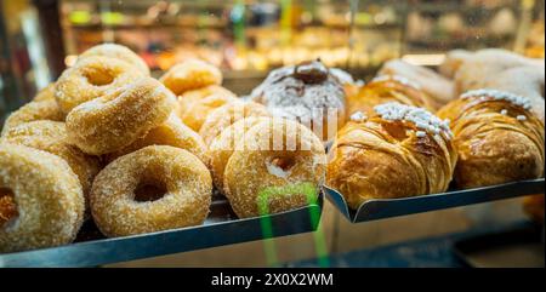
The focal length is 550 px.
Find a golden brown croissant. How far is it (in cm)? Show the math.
Pixel: (391, 155)
Endpoints: (328, 170), (450, 142)
Size in the image = sqrt((450 - 328)**2 + (170 - 142)**2) = 125 px
True size ~ 10.2 cm
Distance = focal length * true size / size in the image = 550 * 10.2 / 125 = 44.9 cm
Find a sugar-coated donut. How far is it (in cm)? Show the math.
Pixel: (143, 178)
Endpoints: (91, 205), (210, 178)
Size in the image = sqrt((210 - 91)**2 + (205 - 178)**2) = 122 px
True size ~ 8.8 cm
Distance = focal length * true size / size in the image = 550 * 8.8 / 122 = 39.7 cm
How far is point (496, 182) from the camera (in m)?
0.482
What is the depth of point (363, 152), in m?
0.447
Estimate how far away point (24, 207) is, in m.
0.361
